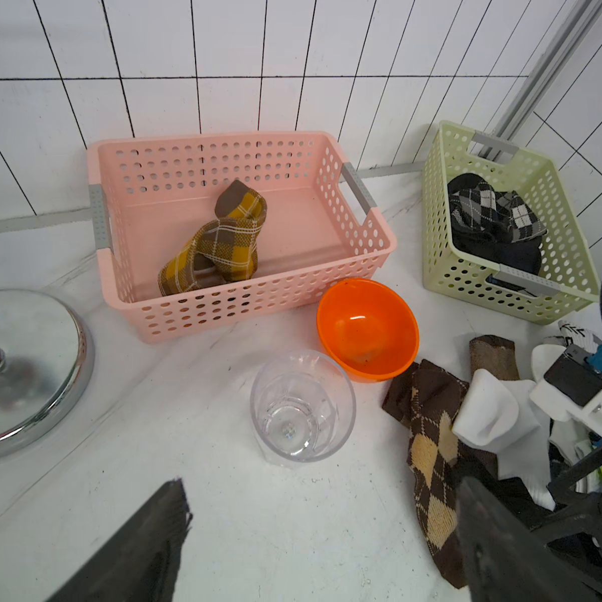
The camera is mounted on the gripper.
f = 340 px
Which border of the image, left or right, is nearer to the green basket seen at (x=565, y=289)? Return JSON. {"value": "right"}
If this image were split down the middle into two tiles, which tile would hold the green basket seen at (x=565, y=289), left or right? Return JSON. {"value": "right"}
